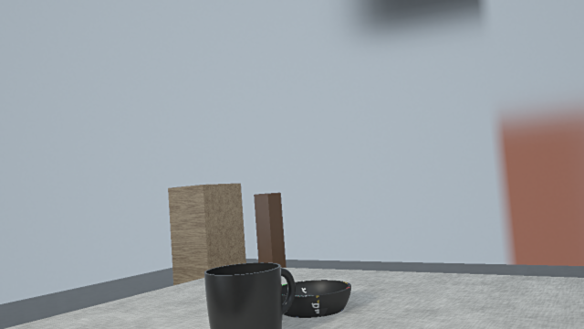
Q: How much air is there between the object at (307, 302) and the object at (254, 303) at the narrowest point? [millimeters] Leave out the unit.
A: 9
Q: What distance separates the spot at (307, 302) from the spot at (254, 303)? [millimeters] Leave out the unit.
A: 122
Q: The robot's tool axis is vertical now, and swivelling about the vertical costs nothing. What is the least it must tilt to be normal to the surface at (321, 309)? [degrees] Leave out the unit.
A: 63
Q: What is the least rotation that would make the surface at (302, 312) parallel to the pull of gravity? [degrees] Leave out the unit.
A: 29
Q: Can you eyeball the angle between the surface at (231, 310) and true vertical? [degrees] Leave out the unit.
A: 3
